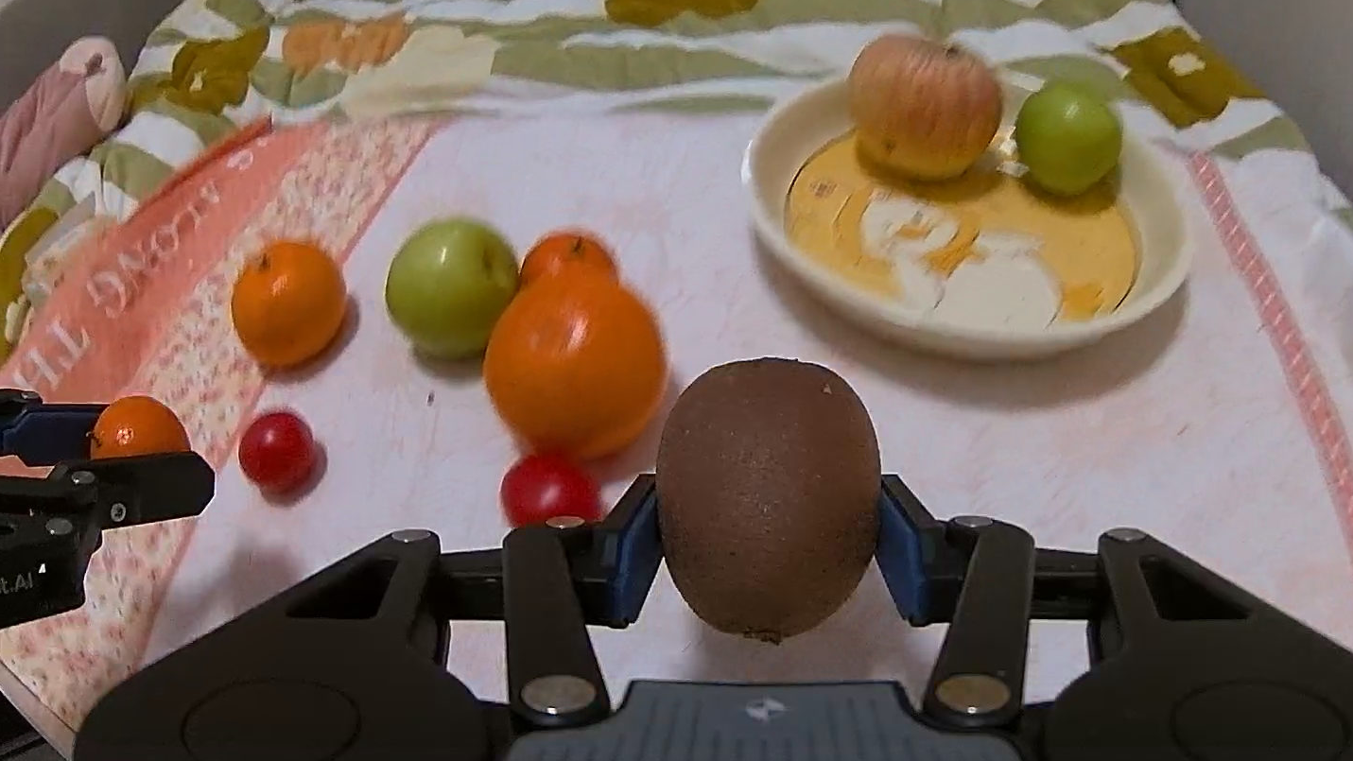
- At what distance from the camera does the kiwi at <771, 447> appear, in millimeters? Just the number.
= 122
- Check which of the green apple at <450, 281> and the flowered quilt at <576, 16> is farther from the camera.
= flowered quilt
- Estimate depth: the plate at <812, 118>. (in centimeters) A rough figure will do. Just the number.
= 33
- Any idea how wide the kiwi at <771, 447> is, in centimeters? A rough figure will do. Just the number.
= 4
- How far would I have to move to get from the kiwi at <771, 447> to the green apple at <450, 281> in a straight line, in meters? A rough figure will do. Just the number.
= 0.17
